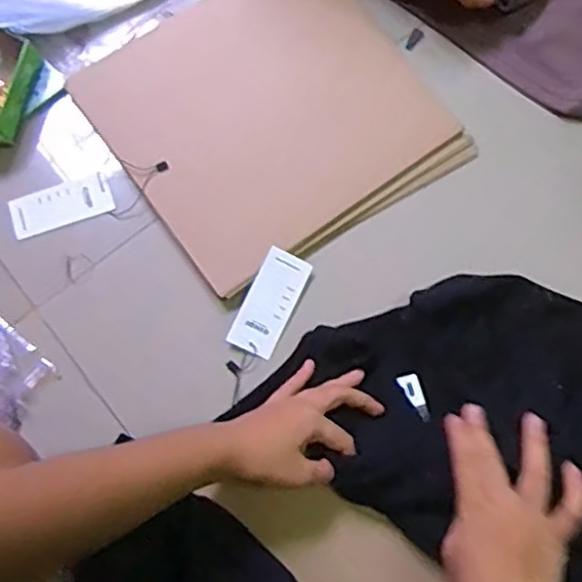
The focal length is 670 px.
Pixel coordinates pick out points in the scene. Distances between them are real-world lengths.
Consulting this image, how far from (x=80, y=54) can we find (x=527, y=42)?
0.42 meters

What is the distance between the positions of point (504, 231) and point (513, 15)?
211 mm

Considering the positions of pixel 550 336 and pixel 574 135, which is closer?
pixel 550 336

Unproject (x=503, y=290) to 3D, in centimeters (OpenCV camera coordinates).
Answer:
(17.6, 0.0, 54.7)

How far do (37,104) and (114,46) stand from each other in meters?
0.09

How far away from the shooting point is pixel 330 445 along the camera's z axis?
1.611 feet

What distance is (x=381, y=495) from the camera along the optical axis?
0.51 metres

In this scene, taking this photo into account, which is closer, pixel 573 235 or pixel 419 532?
pixel 419 532

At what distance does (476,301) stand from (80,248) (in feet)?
1.12

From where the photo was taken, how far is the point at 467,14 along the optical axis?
62.6 cm

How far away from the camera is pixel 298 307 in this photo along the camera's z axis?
56.5 cm

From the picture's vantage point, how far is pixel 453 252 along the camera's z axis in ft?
1.88

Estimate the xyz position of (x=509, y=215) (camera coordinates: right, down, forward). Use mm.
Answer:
(194, -67, 587)

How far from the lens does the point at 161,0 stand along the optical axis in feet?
2.11

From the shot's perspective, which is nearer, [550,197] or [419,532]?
[419,532]

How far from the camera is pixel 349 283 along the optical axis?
568mm

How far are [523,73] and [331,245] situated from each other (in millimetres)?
249

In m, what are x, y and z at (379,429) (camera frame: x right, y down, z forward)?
(0.070, 0.109, 0.527)

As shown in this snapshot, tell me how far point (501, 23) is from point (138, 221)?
1.262ft

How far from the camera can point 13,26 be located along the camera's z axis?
59.1cm

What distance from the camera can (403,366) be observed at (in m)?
0.55
